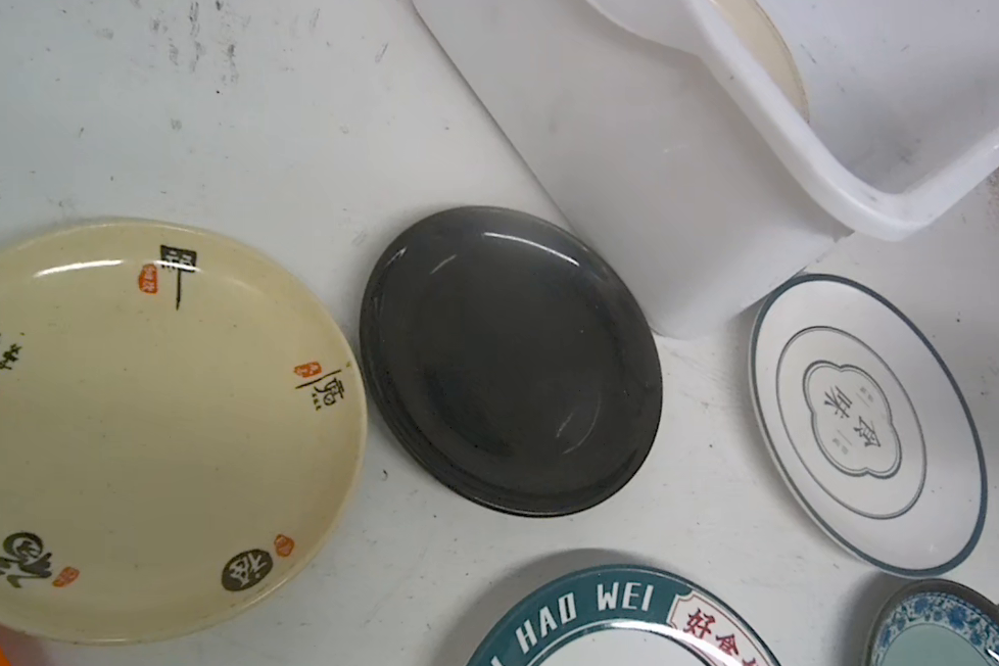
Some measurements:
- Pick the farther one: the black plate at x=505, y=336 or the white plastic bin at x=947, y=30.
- the white plastic bin
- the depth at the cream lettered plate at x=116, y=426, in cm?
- 25.4cm
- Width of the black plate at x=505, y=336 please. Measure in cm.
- 14.8cm
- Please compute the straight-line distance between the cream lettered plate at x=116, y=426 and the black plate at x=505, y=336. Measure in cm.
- 16.5cm
